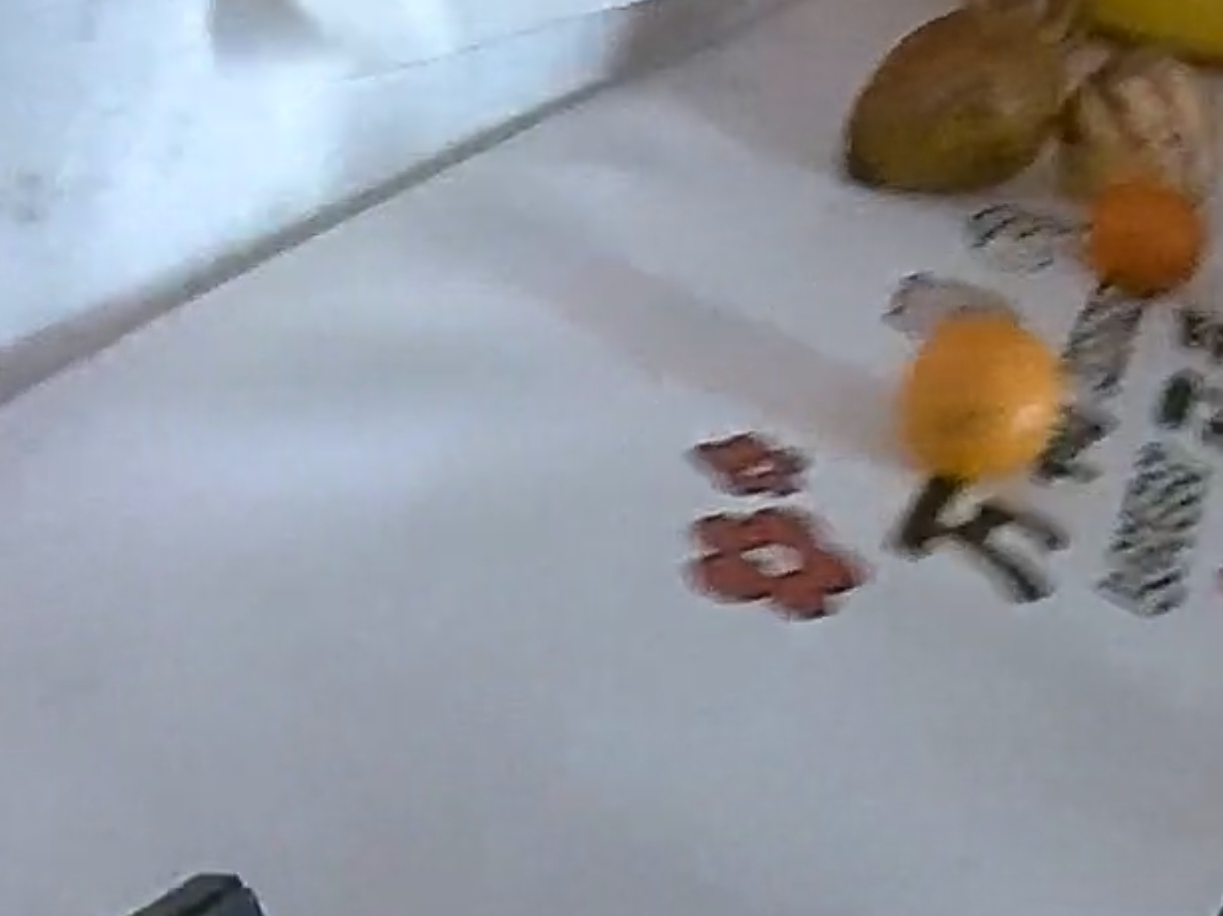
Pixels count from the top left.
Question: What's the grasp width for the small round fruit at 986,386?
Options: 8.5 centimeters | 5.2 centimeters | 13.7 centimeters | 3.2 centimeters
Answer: 3.2 centimeters

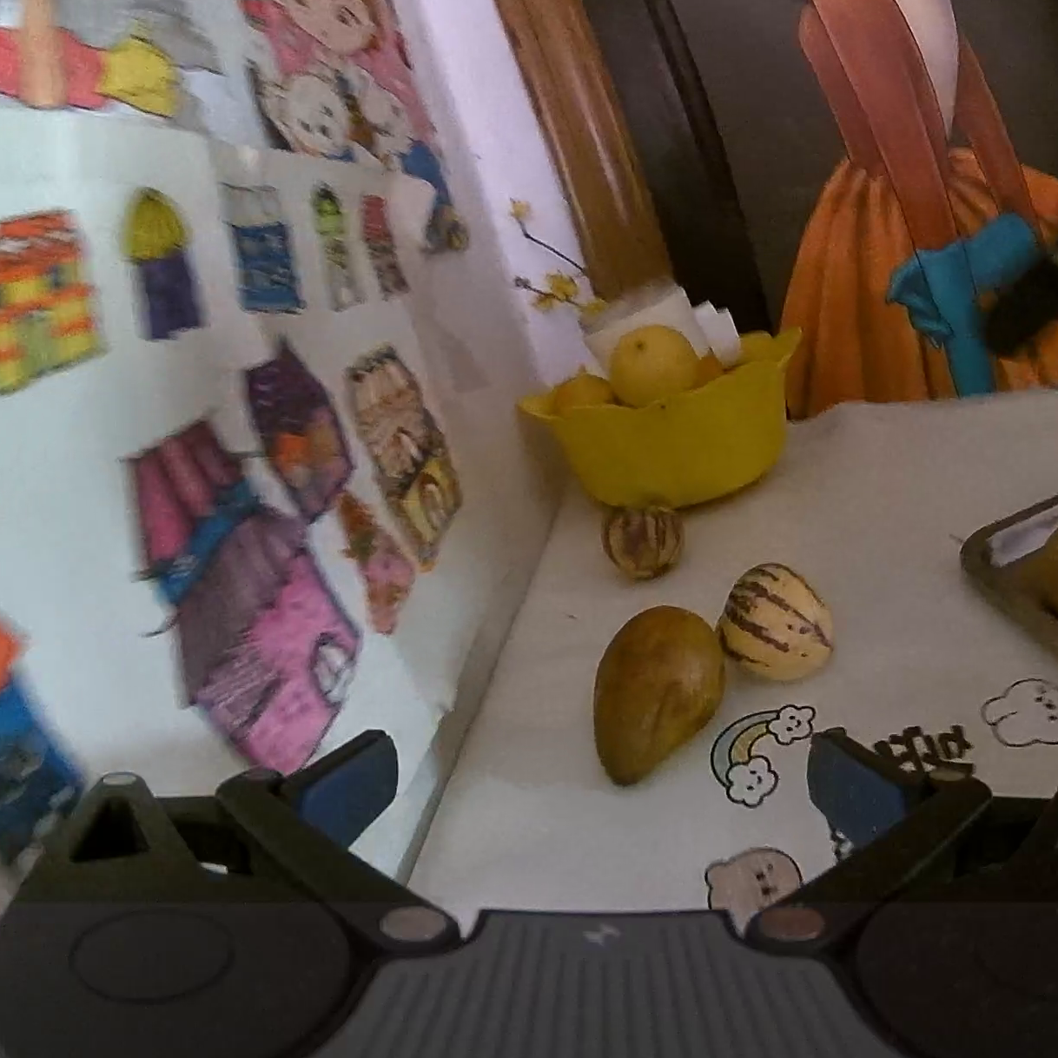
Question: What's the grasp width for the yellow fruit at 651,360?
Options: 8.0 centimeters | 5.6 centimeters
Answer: 5.6 centimeters

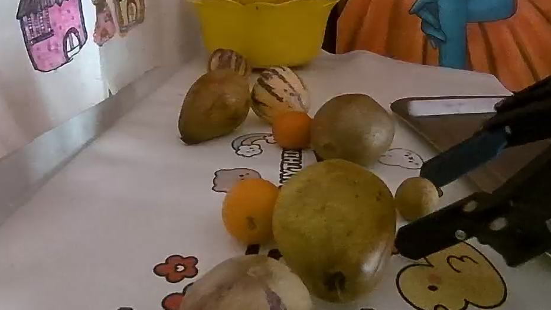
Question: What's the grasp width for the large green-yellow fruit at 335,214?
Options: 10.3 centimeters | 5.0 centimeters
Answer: 5.0 centimeters

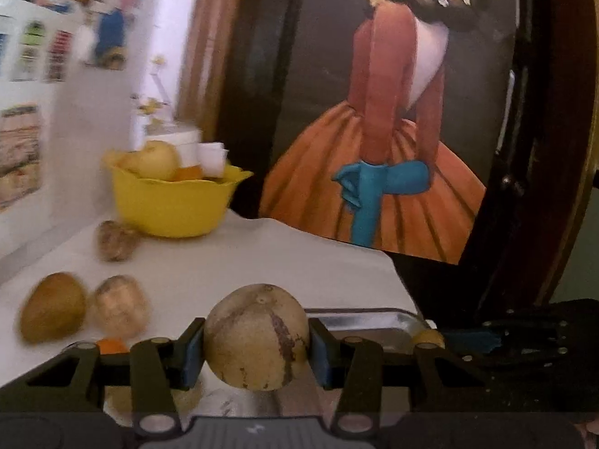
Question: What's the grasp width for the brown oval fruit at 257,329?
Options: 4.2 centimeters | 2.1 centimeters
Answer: 4.2 centimeters

